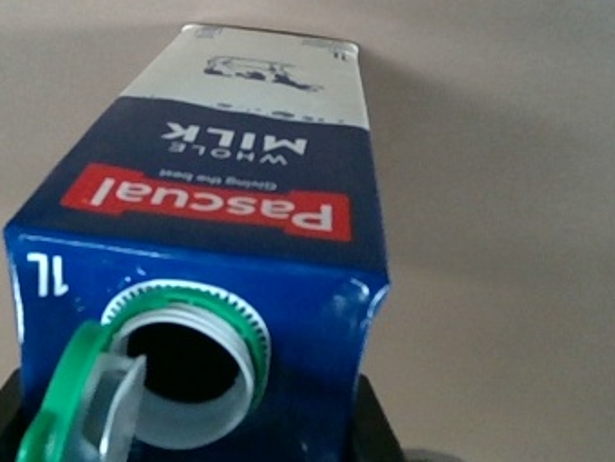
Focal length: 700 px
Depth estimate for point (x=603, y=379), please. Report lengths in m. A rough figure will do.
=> roughly 0.39 m
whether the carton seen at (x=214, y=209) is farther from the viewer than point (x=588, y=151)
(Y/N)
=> N
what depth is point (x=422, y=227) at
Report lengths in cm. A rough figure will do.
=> roughly 34 cm
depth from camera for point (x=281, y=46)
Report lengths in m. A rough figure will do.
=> roughly 0.27 m
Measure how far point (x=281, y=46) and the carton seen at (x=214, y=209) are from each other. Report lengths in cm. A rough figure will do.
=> roughly 15 cm
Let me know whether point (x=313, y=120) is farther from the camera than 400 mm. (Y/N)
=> N
